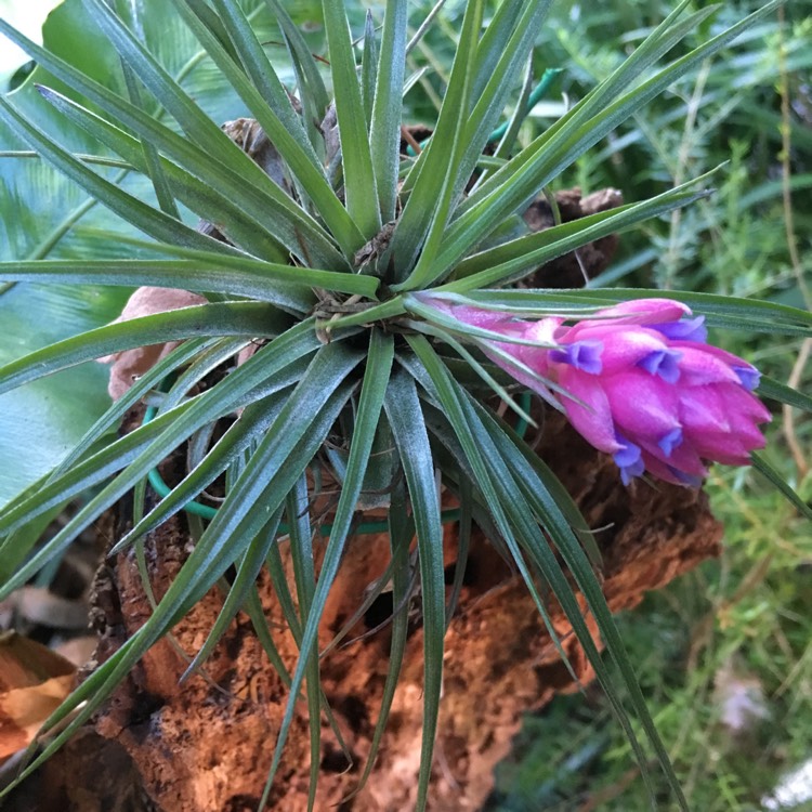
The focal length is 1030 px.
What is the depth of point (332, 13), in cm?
22.2
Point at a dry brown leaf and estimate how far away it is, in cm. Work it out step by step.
Position in the image: (153, 352)
Edges: (110, 396), (171, 289)
Size in pixels = sqrt((171 - 110)^2 + (396 - 289)^2) = 123 px
Physical size: about 3.4 cm
Distance from the camera = focal length * physical size / size in pixels = 1030 * 3.4 / 123 = 28.5 cm
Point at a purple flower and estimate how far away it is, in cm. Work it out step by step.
Position in the image: (638, 384)
Edges: (427, 297), (761, 436)
Size in pixels = sqrt((761 - 427)^2 + (436 - 297)^2) = 362 px
Physical size: about 7.0 cm
Distance from the camera = focal length * physical size / size in pixels = 1030 * 7.0 / 362 = 19.9 cm
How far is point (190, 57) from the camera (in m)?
0.327
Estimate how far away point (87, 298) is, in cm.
32.4
